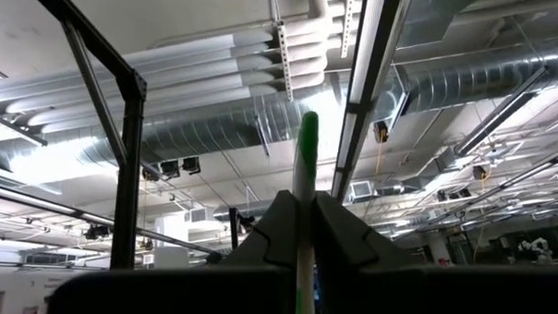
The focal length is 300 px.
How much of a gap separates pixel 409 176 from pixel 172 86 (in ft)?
16.054

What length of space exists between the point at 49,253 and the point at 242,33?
6409 mm

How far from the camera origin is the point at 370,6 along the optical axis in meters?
1.269

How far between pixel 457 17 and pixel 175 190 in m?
4.274

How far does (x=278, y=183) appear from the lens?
5.128 meters

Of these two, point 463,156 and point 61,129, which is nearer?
point 61,129

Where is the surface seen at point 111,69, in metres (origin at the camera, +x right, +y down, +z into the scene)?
(-0.389, -0.202, 0.688)

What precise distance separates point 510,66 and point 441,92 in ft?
1.977

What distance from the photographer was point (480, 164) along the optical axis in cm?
524.2

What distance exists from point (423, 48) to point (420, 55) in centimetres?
8.2

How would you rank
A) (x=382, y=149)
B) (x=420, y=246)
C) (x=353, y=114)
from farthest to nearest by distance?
(x=420, y=246)
(x=382, y=149)
(x=353, y=114)

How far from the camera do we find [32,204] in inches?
105.49

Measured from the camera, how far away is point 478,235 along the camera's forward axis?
215.24 inches

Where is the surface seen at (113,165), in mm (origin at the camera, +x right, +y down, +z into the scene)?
(-1616, 85, 2907)

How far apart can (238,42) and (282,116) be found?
39.07 inches

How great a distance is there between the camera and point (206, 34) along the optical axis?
2.290 meters

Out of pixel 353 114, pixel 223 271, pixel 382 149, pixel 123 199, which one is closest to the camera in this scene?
pixel 223 271

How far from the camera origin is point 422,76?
8.496ft

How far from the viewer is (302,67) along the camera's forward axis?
2008 millimetres

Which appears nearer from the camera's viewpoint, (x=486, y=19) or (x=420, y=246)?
(x=486, y=19)

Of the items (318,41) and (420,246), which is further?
(420,246)

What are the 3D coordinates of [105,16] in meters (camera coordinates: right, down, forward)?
(-1.187, -0.965, 2.025)

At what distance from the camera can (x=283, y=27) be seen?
1.656m
